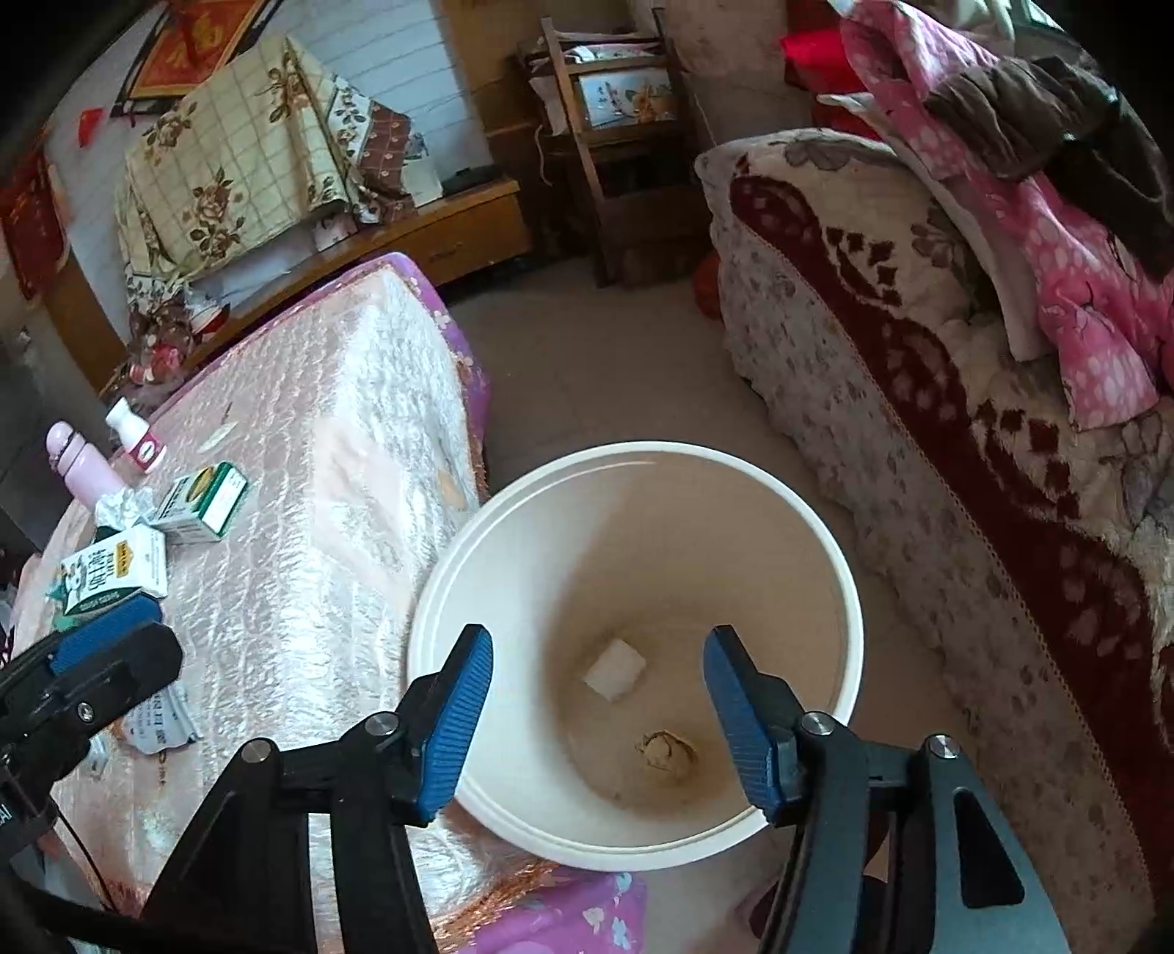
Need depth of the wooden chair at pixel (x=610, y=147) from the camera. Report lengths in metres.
~0.952 metres
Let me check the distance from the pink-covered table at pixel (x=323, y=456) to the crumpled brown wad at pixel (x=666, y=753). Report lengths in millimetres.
~376 millimetres
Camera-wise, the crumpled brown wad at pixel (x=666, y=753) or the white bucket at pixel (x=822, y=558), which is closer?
The white bucket
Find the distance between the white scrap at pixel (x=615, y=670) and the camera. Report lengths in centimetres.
~45.0 centimetres
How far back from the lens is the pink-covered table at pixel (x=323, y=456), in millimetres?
~263 millimetres
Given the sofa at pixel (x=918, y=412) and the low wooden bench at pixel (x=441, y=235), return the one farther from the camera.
The low wooden bench
